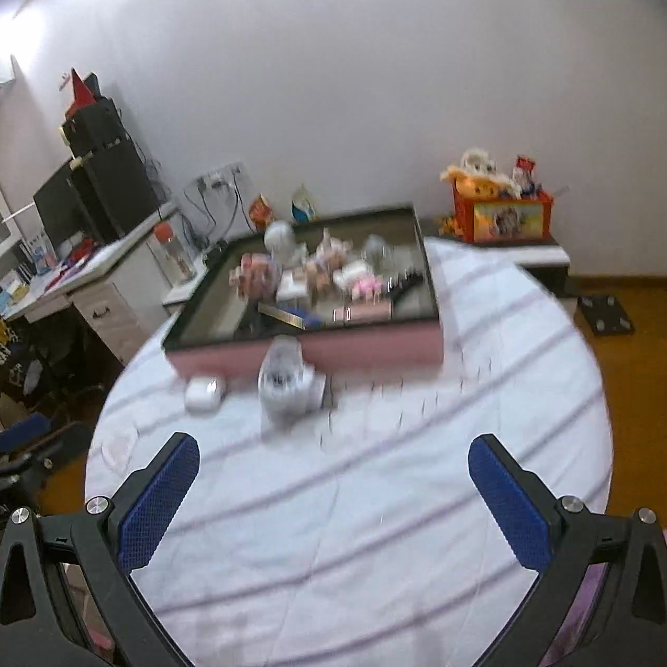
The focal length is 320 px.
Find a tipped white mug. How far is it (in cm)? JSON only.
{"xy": [286, 385], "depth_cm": 26.6}
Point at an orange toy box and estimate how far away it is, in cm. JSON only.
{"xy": [506, 213], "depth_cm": 86.4}
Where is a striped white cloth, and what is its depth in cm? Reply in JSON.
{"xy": [364, 484], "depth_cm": 21.7}
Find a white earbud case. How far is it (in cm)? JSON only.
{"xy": [204, 392], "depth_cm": 30.2}
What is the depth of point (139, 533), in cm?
6.3
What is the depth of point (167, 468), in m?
0.084
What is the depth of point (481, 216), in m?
0.892
